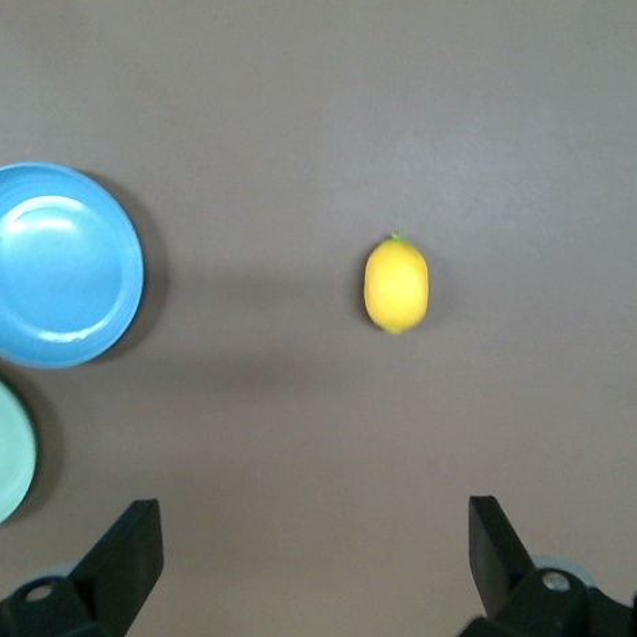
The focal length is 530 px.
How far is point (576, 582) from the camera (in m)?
0.10
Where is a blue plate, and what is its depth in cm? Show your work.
Position in the image: (39, 258)
Edges: (40, 164), (40, 367)
Apparent size = 367 - 164 = 203 px
Real size ≈ 20.0 cm
Distance = focal length × real size / apparent size = 530 × 20.0 / 203 = 52.2 cm
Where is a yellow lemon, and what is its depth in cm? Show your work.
Position in the image: (396, 272)
Edges: (396, 234), (396, 333)
Apparent size = 333 - 234 = 99 px
Real size ≈ 9.3 cm
Distance = focal length × real size / apparent size = 530 × 9.3 / 99 = 49.8 cm
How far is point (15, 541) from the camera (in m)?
0.58
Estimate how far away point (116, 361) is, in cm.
55.0
